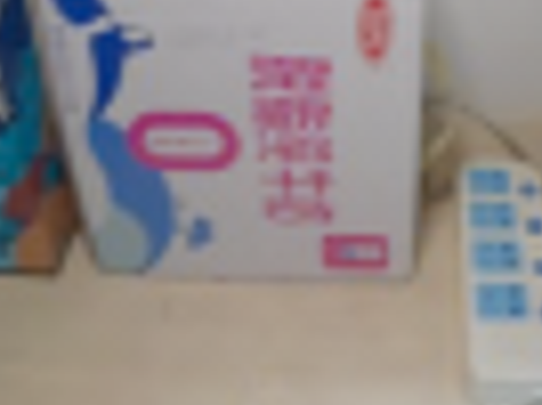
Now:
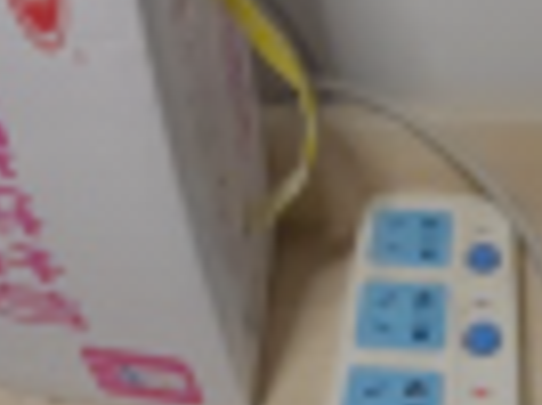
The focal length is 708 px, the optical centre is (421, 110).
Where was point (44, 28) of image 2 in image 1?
[375, 57]
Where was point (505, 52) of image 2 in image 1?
[527, 82]
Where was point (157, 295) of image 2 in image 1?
[385, 195]
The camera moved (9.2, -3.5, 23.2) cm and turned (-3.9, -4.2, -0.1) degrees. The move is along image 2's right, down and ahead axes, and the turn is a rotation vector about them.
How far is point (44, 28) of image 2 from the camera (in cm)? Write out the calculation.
Same point in image 1: (375, 57)
Lens distortion: too large to triangulate
Depth by eye ~ 15.2 cm
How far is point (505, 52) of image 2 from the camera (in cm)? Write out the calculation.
Same point in image 1: (527, 82)
Lens distortion: small
Without the rotation = (527, 82) rotated by (3.9, 4.2, 0.1) degrees = (582, 33)
Shift in x = 582 - 505 = 77 px
Pixels from centre = 582 - 421 = 161 px
Depth = (focal length * move right - pixels from centre * move ahead) / shift = (708 * 9.2 - 161 * 23.2) / 77 = (6513.6 - 3735.2) / 77 = 2778.4 / 77 = 36.1 cm
